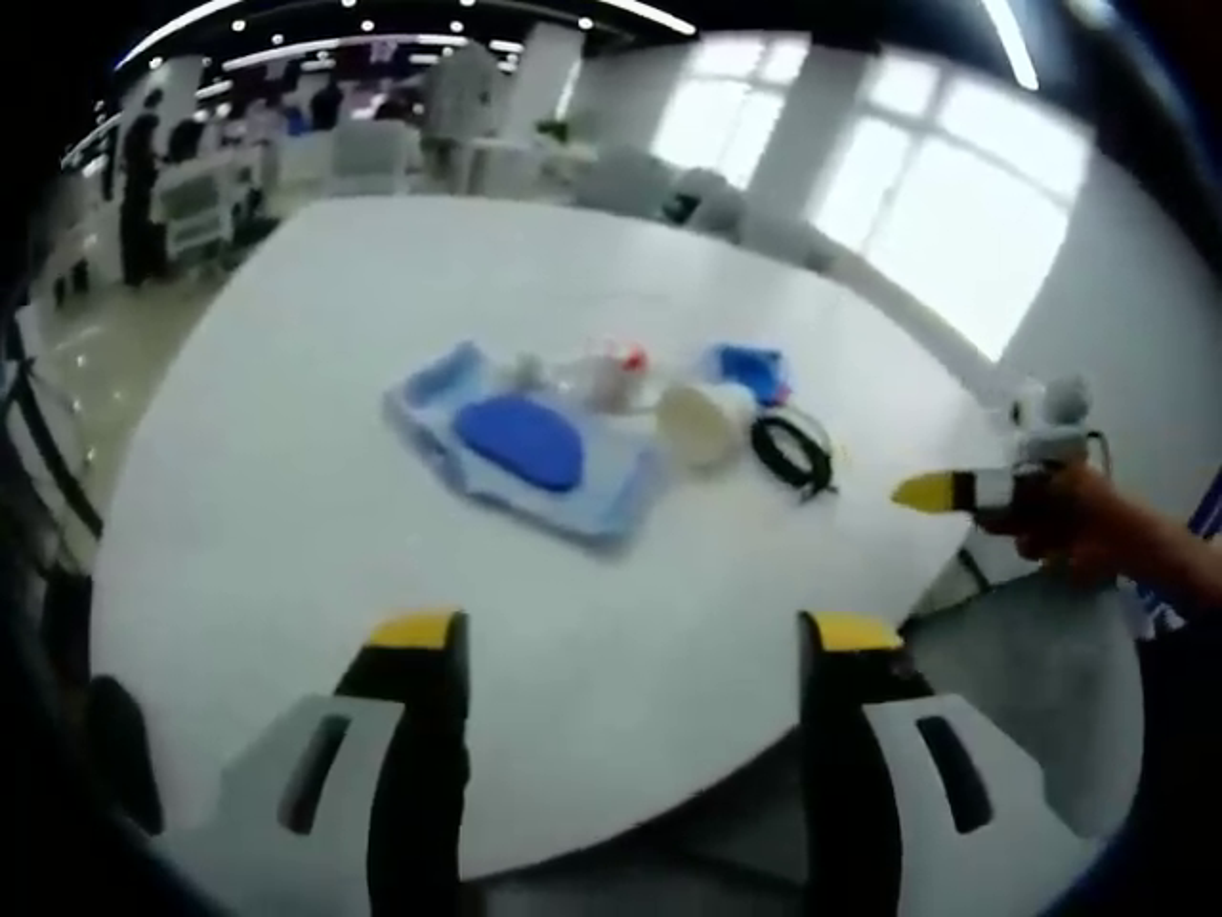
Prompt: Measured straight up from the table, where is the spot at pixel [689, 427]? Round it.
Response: 3 centimetres.

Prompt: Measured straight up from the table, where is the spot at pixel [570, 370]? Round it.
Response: 3 centimetres.

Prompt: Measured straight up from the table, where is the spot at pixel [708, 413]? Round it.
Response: 5 centimetres.

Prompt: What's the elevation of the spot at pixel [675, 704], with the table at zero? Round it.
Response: 0 centimetres.

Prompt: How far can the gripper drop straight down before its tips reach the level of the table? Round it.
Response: 11 centimetres.

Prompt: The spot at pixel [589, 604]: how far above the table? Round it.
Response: 0 centimetres.

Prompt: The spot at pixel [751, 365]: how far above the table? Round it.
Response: 3 centimetres.

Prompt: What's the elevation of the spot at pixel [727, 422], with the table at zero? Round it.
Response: 5 centimetres.

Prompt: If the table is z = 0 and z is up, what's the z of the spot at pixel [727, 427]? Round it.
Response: 5 centimetres.

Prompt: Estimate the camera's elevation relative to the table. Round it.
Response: 22 centimetres.

